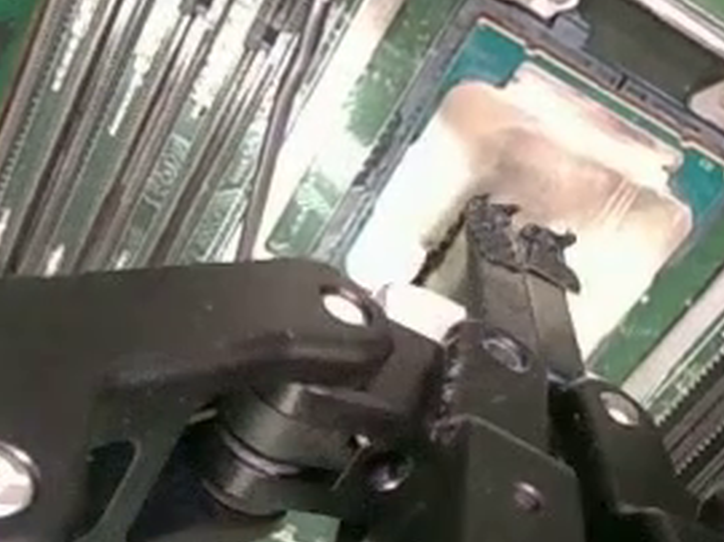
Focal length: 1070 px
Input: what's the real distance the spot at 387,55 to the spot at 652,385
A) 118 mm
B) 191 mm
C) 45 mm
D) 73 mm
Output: D
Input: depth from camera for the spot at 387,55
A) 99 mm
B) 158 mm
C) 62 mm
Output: B
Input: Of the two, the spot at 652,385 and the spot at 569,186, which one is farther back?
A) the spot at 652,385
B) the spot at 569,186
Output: A
